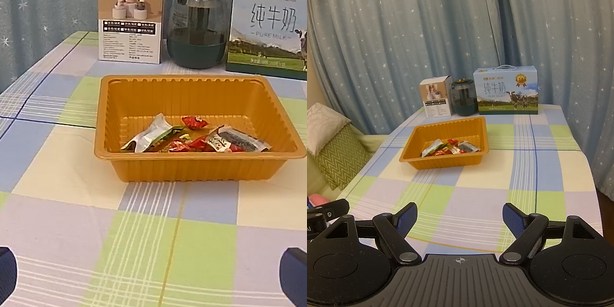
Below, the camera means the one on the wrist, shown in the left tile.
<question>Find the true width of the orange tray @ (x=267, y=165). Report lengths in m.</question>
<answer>0.272m</answer>
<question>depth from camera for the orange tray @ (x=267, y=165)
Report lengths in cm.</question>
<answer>51.7cm</answer>
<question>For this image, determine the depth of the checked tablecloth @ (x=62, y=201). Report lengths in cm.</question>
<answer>50.7cm</answer>
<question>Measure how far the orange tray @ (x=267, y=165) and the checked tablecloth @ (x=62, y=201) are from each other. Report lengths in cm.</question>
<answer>27.1cm</answer>
